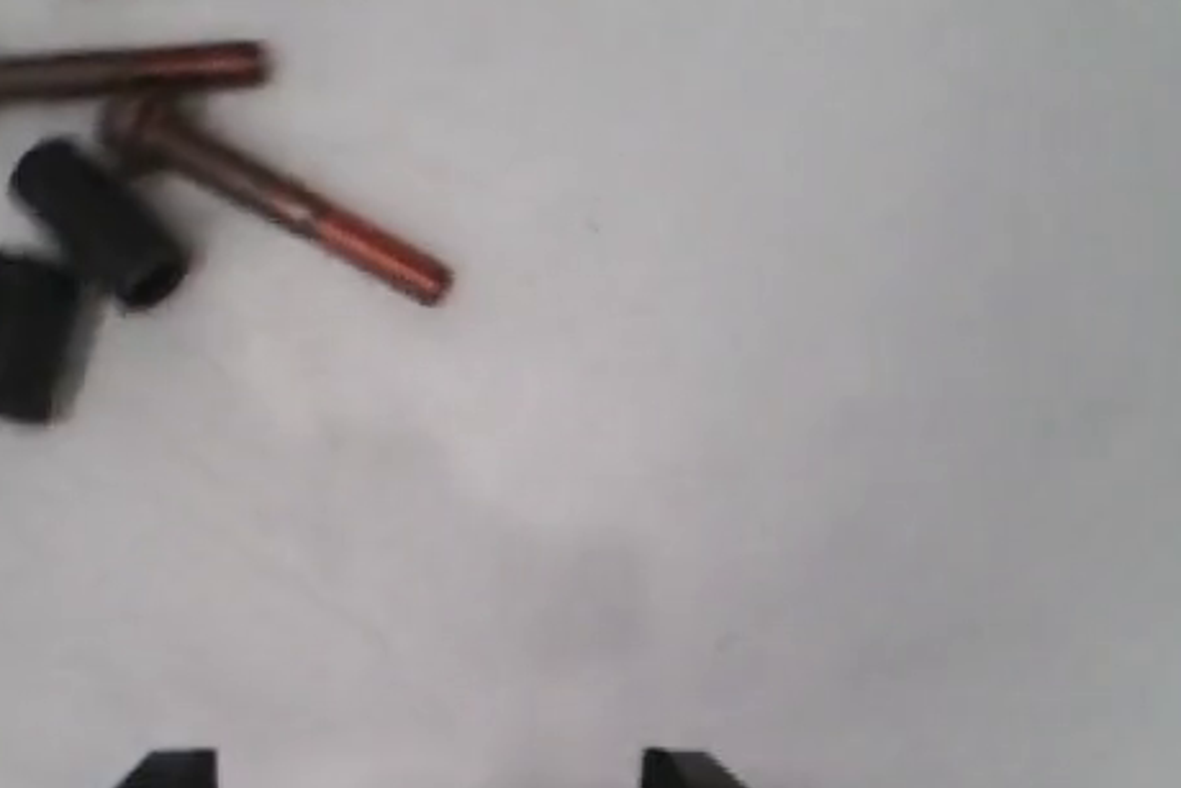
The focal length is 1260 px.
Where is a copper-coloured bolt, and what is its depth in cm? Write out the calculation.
Location: (142, 127)
Edge pixels: (105, 108), (433, 304)
Size in pixels = √((433 - 105)² + (304 - 108)²) = 382 px
Physical size ≈ 7.8 cm
Distance = focal length × physical size / size in pixels = 1260 × 7.8 / 382 = 25.7 cm
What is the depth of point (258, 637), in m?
0.253
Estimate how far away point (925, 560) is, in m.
0.229
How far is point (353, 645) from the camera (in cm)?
24.9
